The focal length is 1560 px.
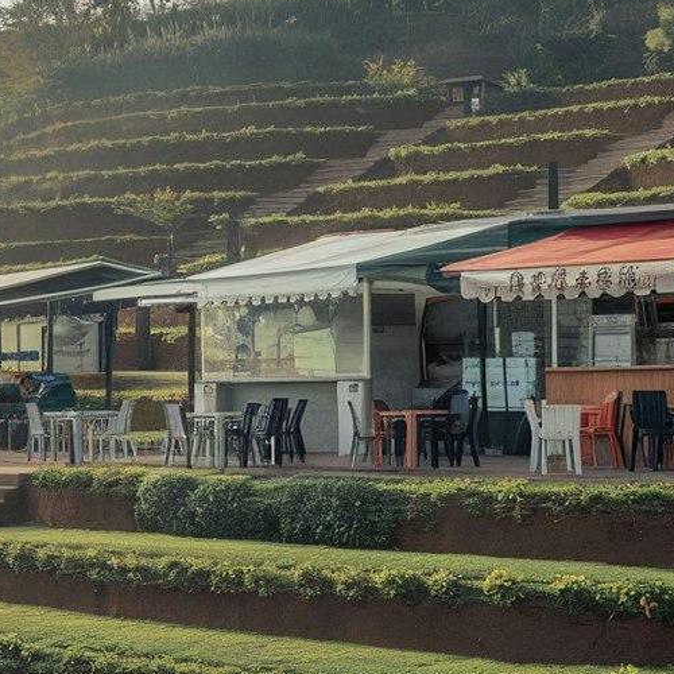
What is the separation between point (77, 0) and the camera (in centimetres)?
6549

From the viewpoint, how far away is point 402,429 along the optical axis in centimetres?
1675

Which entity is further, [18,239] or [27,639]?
[18,239]

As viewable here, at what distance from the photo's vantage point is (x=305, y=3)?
64.7 meters

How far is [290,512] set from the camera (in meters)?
14.0

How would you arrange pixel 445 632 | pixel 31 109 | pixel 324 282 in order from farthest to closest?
pixel 31 109
pixel 324 282
pixel 445 632

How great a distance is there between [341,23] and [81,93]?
13409 millimetres

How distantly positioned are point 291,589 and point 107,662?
1567 mm

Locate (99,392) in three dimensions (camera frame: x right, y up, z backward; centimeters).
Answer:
(-407, -96, -2660)

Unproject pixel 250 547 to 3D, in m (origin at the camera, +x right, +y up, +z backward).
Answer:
(-0.76, -1.84, -13.63)

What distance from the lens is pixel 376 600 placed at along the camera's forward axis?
11.7m

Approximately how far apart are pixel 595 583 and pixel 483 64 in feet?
167

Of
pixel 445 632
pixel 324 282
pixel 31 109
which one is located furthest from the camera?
pixel 31 109

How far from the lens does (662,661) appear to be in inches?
408

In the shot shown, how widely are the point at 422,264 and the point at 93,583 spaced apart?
18.4 feet

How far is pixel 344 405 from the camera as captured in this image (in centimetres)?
1787

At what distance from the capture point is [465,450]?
17.9 meters

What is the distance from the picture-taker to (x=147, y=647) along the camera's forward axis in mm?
11689

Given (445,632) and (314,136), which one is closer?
(445,632)

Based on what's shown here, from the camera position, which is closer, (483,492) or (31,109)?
(483,492)

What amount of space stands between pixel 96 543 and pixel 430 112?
3293 centimetres

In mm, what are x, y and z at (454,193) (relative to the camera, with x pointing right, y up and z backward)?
(2562, 3124, -34234)

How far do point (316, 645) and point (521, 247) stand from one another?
6426mm
